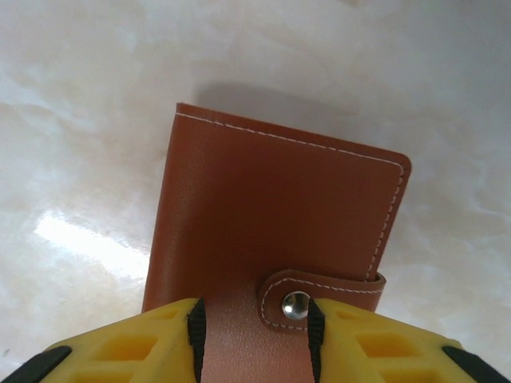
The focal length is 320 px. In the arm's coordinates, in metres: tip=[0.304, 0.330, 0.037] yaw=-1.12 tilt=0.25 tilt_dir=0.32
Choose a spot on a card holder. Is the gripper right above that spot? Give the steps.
Card holder: at (271, 216)
Going straight down, the gripper lands at: (257, 304)
Gap right in the image ≈ 0.005 m
Gap up in the image ≈ 0.028 m
Image right, in the arm's axes = (cos(yaw), sin(yaw)) = (cos(-1.12), sin(-1.12)) = (0.436, -0.900)
Image up, in the arm's axes = (-sin(yaw), cos(yaw)) = (0.900, 0.436)
Move = gap right * image right + gap up * image up = 0.005 * (0.436, -0.900) + 0.028 * (0.900, 0.436) = (0.027, 0.008) m
Goal = tip + move = (0.304, 0.330) + (0.027, 0.008) = (0.331, 0.338) m
Length of the move = sqrt(0.027^2 + 0.008^2) = 0.028 m
Lined up (within 0.02 m)? 0.028 >= 0.02, so no
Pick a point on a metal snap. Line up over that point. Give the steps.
Metal snap: at (295, 303)
Going straight down, the gripper lands at: (257, 304)
Gap right in the image ≈ 0.012 m
Gap up in the image ≈ 0.000 m
Image right, in the arm's axes = (cos(yaw), sin(yaw)) = (cos(-1.12), sin(-1.12)) = (0.436, -0.900)
Image up, in the arm's axes = (-sin(yaw), cos(yaw)) = (0.900, 0.436)
Move = gap right * image right + gap up * image up = 0.012 * (0.436, -0.900) + 0.000 * (0.900, 0.436) = (0.005, -0.011) m
Goal = tip + move = (0.304, 0.330) + (0.005, -0.011) = (0.309, 0.319) m
Length of the move = sqrt(0.005^2 + (-0.011)^2) = 0.012 m
Lined up already (within 0.02 m)? 0.012 < 0.02, so yes
